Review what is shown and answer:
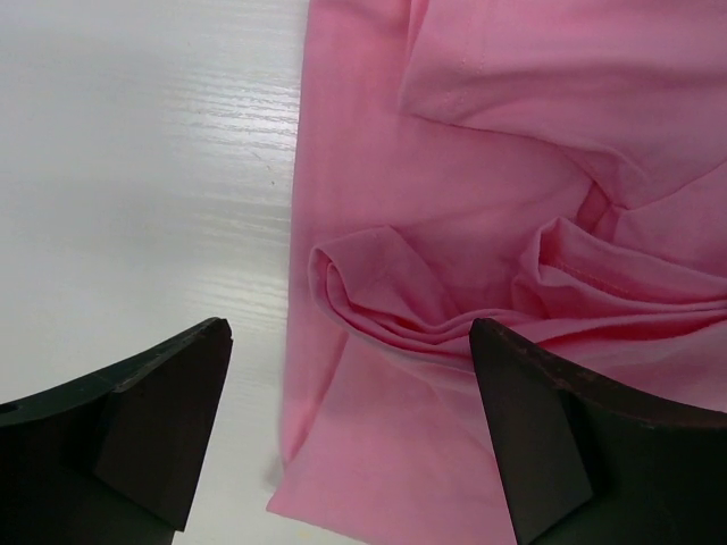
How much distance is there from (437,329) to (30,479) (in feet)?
0.437

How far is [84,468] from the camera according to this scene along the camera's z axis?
75 mm

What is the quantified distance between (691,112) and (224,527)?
0.973 feet

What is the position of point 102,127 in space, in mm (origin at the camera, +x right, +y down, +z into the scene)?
(-116, -66, 193)

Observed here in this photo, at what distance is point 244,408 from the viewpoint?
22.7 centimetres

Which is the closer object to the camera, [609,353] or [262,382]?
[609,353]

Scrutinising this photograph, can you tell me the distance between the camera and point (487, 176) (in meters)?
0.171

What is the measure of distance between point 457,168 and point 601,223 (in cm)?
5.9

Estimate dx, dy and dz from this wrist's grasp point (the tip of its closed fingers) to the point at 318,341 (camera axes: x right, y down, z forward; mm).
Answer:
(-16, 12, 55)

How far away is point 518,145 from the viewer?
16.9 centimetres

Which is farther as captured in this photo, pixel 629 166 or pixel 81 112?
pixel 81 112

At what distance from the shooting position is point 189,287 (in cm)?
21.1

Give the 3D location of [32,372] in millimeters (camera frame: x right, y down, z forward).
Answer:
(-177, 50, 233)

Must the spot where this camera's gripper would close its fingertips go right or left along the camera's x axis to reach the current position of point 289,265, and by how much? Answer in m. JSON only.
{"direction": "left", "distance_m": 0.029}

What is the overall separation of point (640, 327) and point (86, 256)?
0.242m

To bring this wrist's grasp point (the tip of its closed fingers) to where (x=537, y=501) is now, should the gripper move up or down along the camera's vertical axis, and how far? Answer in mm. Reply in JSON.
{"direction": "down", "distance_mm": 33}

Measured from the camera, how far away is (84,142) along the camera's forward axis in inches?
7.70

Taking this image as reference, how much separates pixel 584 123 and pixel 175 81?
0.536 feet

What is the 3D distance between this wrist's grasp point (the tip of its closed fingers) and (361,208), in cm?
5.5

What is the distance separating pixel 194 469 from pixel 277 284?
0.326 ft

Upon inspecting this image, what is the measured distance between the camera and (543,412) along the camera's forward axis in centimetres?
9.3

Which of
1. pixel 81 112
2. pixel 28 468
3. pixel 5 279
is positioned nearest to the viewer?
pixel 28 468

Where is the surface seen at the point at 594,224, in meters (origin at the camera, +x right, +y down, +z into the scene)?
(0.088, -0.021, 0.170)

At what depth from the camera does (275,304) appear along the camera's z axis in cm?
20.9

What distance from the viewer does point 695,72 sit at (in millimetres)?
152

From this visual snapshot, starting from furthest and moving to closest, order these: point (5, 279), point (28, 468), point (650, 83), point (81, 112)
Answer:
point (5, 279)
point (81, 112)
point (650, 83)
point (28, 468)

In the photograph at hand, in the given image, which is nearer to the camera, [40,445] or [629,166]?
[40,445]
